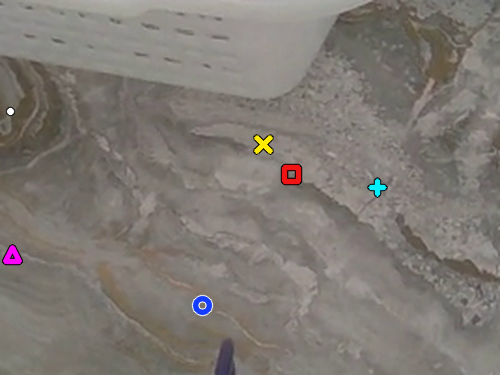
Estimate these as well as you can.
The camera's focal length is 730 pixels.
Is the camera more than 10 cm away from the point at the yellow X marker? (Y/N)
Y
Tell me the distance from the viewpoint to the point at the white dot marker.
Roughly 28.2 cm from the viewpoint.
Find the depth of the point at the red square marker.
Its depth is about 26.2 cm.
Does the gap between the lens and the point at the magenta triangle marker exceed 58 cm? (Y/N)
N
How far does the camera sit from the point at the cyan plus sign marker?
About 25.8 cm from the camera.
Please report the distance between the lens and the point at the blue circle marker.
24.4 cm, roughly.
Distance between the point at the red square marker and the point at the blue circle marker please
Around 5.7 cm.
